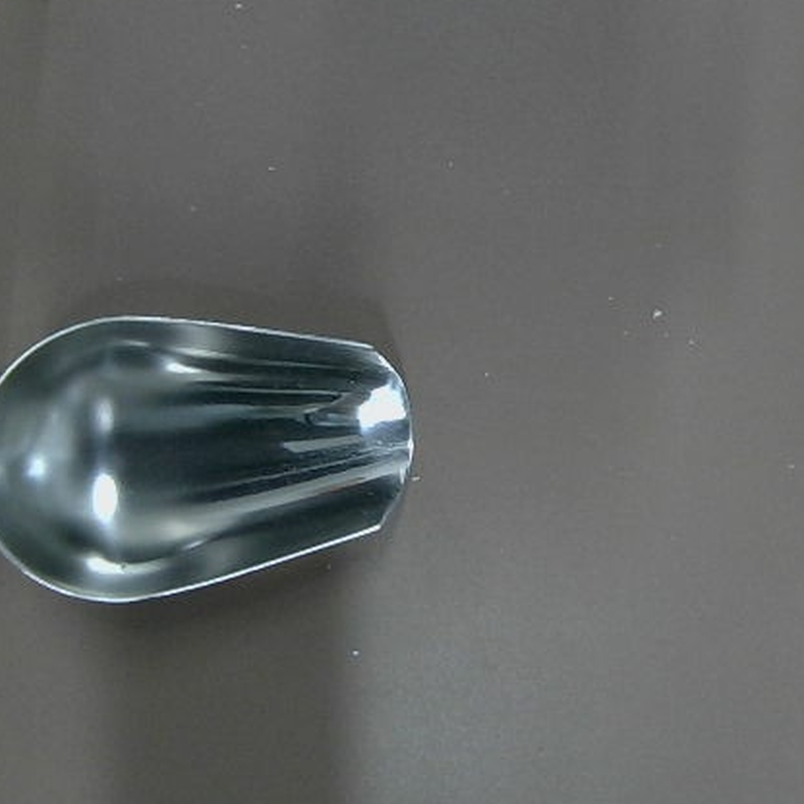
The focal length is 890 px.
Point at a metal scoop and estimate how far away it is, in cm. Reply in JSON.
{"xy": [151, 457], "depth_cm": 32.6}
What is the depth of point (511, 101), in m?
0.349
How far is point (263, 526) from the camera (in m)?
0.327
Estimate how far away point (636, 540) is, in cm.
35.1
